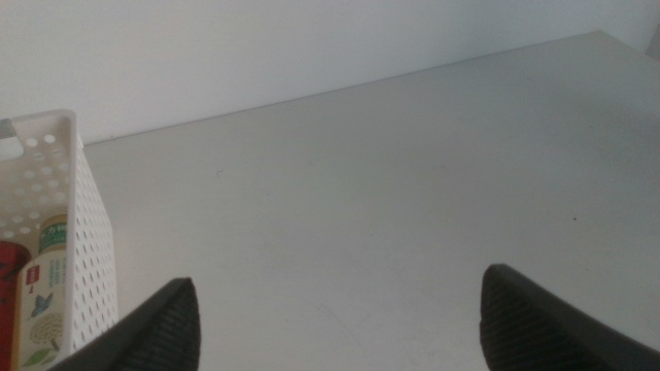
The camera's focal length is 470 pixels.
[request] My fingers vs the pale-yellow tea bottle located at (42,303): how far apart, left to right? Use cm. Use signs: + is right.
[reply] -23.0
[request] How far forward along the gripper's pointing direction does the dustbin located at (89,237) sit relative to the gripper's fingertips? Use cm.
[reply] 23.2
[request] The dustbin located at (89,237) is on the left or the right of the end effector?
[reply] left
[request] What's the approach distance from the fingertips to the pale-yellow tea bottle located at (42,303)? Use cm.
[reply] 21.1
